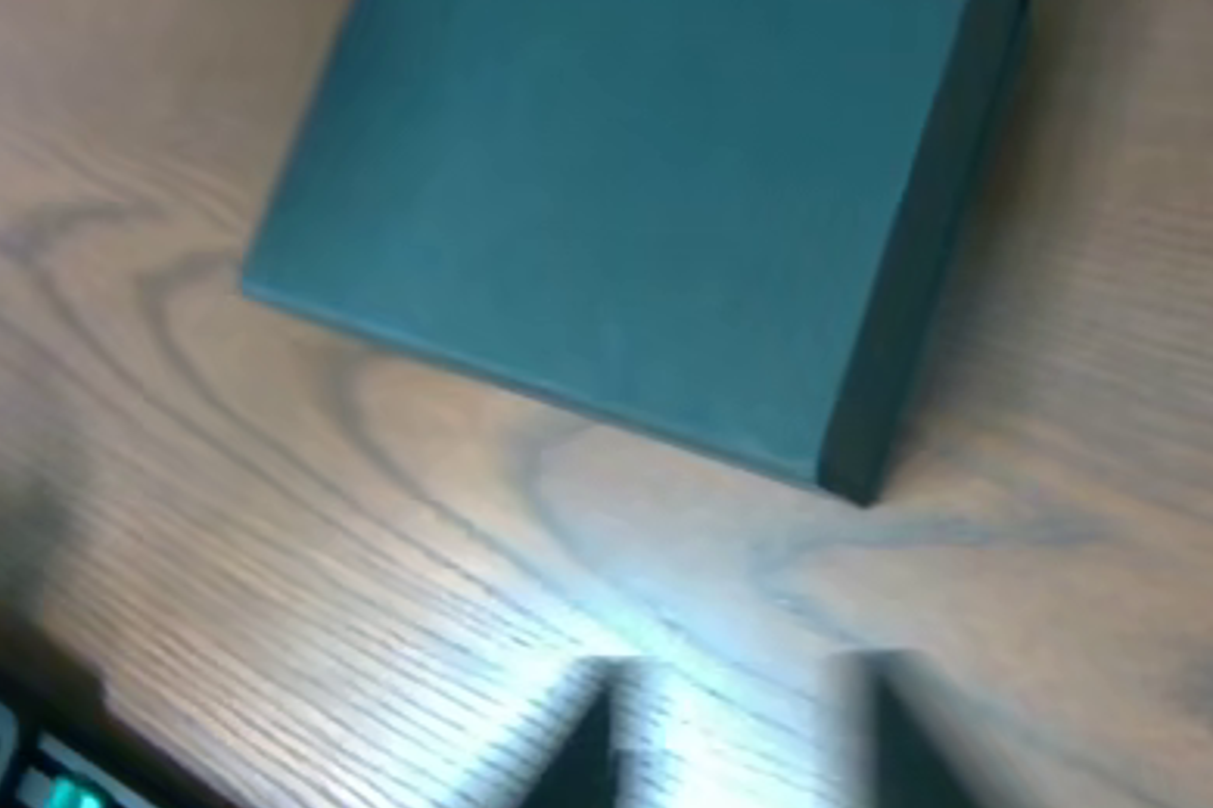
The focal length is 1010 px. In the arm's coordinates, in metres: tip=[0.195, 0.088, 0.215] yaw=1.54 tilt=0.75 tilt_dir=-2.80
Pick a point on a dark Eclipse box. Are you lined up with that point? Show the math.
Dark Eclipse box: at (620, 203)
Where the gripper would land if lowered straight down: (973, 660)
Error right in the image ~ -0.082 m
Error up in the image ~ 0.124 m
Image right, in the arm's axes = (cos(yaw), sin(yaw)) = (cos(1.54), sin(1.54)) = (0.031, 1.000)
Image up, in the arm's axes = (-sin(yaw), cos(yaw)) = (-1.000, 0.031)
Move = error right * image right + error up * image up = -0.082 * (0.031, 1.000) + 0.124 * (-1.000, 0.031) = (-0.127, -0.078) m
Goal = tip + move = (0.195, 0.088) + (-0.127, -0.078) = (0.068, 0.010) m
Distance to move = sqrt((-0.127)**2 + (-0.078)**2) = 0.149 m
Lined up (within 0.02 m)? 0.149 >= 0.02, so no
